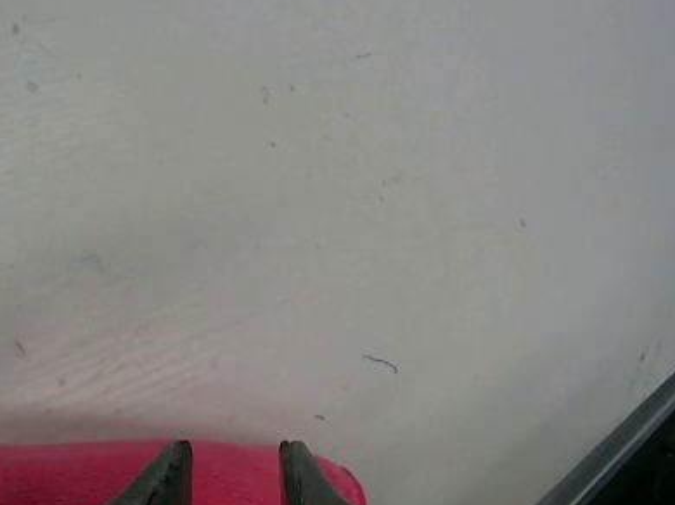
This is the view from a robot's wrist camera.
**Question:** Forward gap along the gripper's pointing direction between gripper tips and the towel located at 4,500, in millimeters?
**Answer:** 11mm

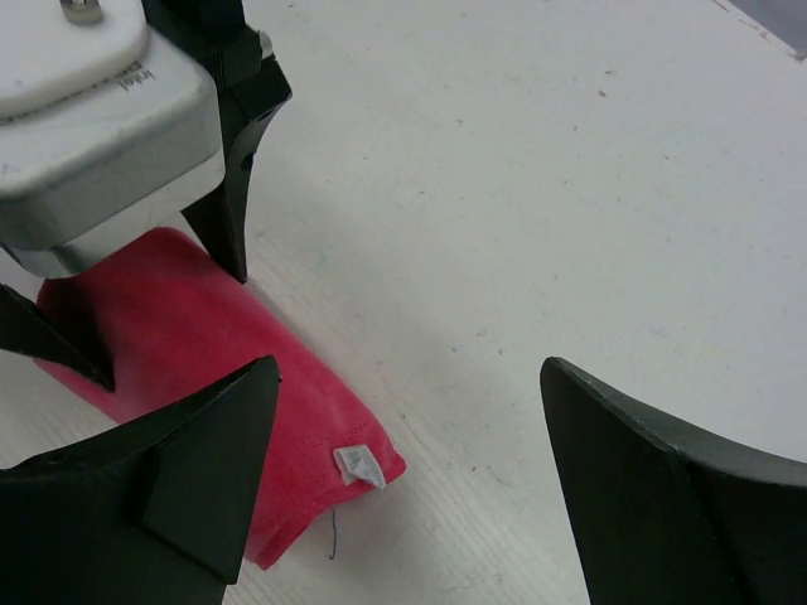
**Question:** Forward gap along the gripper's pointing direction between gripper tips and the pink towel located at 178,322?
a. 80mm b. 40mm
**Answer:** b.

